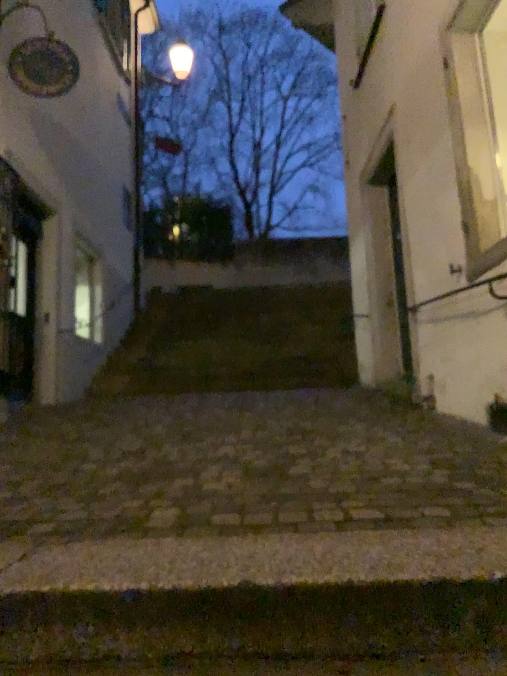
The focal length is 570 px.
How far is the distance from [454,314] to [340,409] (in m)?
1.04

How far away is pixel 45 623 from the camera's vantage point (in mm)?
1244

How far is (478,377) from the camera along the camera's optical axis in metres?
3.40

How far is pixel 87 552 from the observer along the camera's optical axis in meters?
1.47

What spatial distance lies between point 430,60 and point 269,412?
2.64m

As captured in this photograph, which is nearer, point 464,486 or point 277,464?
point 464,486

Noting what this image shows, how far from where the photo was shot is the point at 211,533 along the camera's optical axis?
1576 mm

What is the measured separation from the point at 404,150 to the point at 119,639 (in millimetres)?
4116

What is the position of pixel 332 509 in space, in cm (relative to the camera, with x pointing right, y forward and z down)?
(25, 176, 55)

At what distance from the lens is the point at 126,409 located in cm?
452

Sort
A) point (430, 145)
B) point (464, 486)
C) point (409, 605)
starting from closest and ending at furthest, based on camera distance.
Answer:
1. point (409, 605)
2. point (464, 486)
3. point (430, 145)

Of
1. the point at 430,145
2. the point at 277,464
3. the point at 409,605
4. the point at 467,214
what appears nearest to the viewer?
the point at 409,605

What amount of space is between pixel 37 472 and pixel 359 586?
5.74ft

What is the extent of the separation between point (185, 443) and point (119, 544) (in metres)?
1.53

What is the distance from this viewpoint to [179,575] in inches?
50.3

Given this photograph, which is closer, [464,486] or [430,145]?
[464,486]

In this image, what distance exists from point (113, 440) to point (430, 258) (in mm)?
2574

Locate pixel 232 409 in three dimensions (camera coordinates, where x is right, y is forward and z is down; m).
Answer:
(-0.15, 4.30, 0.59)

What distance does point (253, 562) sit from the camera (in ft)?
4.41

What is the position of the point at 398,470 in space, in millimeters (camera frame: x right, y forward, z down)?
(580, 2256, 552)

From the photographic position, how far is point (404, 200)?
4574mm

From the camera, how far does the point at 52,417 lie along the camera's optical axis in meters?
4.32
